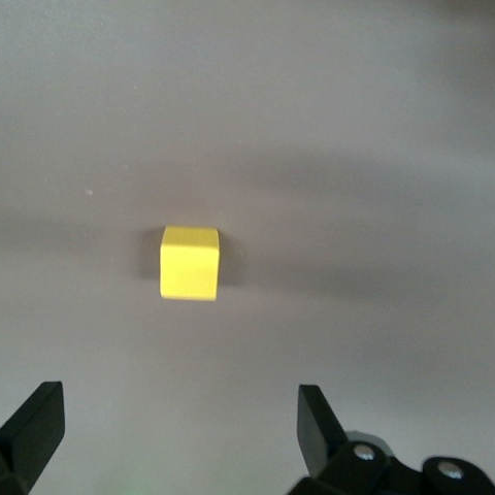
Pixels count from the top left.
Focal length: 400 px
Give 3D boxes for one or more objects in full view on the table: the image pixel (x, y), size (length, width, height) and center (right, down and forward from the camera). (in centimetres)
- yellow cube: [189, 256], [5.1, 5.0, 5.2], [-5.2, 1.1, 36.5] cm

